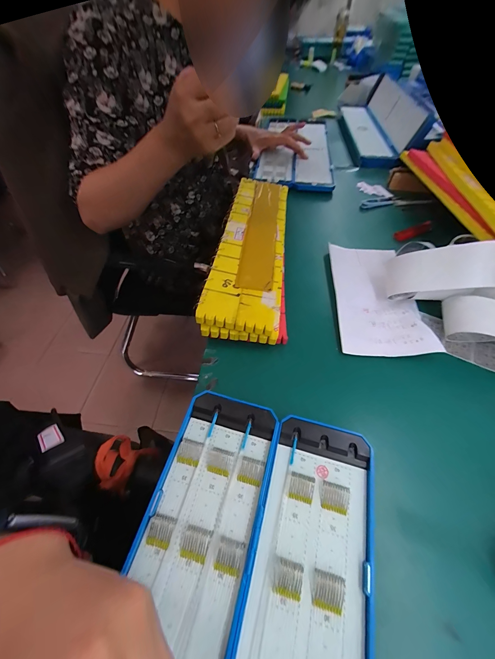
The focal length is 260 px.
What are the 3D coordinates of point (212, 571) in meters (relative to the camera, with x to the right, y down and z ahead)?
(-0.026, 0.181, 0.192)

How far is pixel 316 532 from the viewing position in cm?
20.7

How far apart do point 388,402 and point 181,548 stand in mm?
244

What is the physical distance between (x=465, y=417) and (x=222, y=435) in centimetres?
25.6

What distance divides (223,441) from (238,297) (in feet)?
0.526

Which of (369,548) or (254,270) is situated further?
(254,270)

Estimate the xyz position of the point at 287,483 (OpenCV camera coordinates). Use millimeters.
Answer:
(35, 134, 224)

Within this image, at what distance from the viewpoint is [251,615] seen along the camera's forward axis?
18.0cm

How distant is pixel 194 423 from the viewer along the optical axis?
0.825 ft

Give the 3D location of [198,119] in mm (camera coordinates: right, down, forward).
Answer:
(-60, -257, 315)

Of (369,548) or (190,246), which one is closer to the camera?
(369,548)

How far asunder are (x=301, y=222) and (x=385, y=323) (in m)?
0.287

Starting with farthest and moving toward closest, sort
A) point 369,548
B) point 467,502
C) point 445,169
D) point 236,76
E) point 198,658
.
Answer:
point 236,76 > point 445,169 > point 467,502 > point 369,548 > point 198,658

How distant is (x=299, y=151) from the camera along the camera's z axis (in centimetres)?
64.1

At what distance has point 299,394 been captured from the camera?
0.303 meters

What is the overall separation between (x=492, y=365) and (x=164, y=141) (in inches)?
20.74

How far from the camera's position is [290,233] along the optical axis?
0.513 m

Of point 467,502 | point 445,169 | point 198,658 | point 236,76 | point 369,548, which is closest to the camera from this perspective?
point 198,658

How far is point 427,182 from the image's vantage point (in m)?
0.451

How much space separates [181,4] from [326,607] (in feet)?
1.959

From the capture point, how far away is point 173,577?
191 millimetres

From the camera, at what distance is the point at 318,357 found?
1.028 ft

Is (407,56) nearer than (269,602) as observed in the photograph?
No
